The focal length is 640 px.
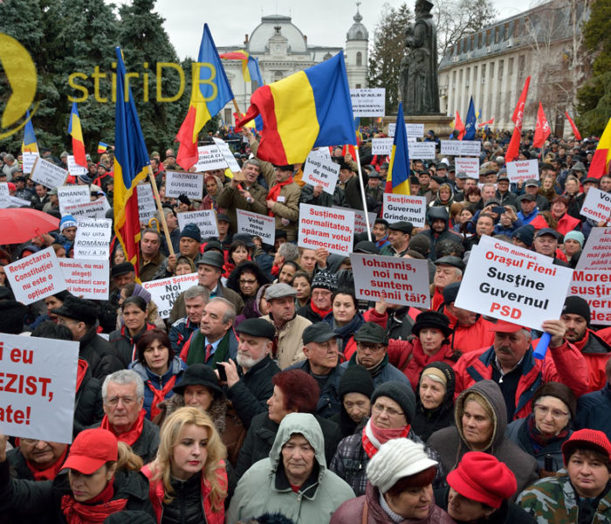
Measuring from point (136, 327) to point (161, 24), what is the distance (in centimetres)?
2669

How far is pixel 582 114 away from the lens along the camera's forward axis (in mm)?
34031

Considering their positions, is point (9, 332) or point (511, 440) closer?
point (511, 440)

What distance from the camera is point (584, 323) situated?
436 cm

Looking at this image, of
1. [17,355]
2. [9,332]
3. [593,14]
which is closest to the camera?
[17,355]

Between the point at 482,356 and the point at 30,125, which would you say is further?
the point at 30,125

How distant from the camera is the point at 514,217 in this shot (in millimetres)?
8367

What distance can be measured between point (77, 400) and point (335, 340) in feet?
5.53

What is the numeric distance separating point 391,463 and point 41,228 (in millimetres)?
5773

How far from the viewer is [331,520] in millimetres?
2906

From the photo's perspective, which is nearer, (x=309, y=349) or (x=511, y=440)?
(x=511, y=440)

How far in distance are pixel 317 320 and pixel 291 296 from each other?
28.1 inches

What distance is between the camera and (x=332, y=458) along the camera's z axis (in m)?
3.49

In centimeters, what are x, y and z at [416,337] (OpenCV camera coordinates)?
(81, 55, 469)

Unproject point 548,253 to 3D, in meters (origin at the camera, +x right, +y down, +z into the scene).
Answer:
(2.51, -0.09, 6.62)

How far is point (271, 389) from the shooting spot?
4.11 m

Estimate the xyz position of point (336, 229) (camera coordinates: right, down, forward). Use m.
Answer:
(0.33, -0.34, 6.73)

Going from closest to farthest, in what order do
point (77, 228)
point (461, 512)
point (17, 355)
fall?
1. point (461, 512)
2. point (17, 355)
3. point (77, 228)

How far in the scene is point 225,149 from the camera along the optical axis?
10094mm

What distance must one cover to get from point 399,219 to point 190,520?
19.4 ft

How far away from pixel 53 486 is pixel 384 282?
9.53ft

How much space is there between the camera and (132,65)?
28.7 m

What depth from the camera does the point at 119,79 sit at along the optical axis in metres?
6.88
